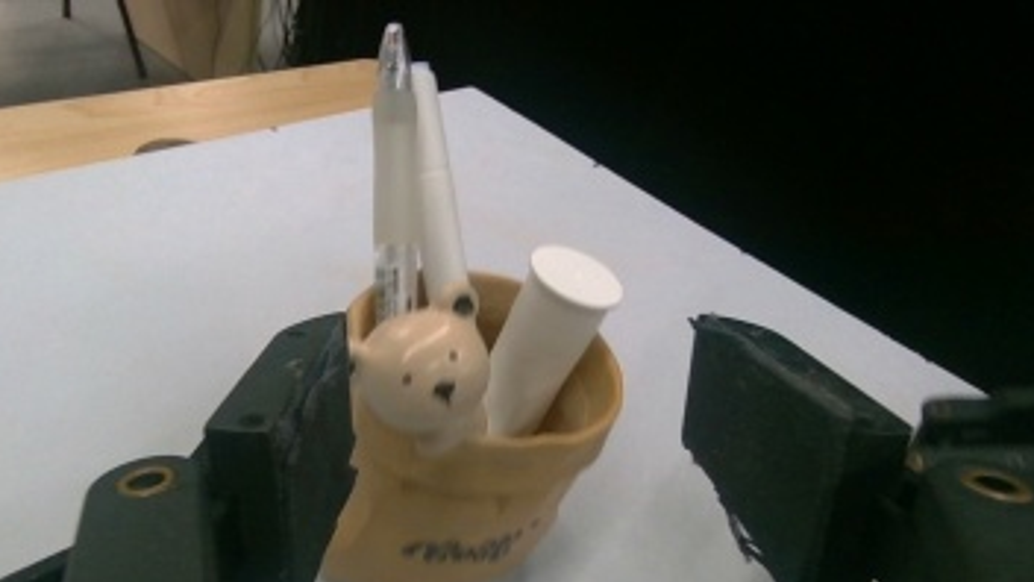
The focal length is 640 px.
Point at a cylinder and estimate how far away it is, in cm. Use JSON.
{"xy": [547, 336], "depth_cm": 16.8}
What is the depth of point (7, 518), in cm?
18.3
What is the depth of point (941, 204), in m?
0.668
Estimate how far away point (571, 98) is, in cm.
101.3
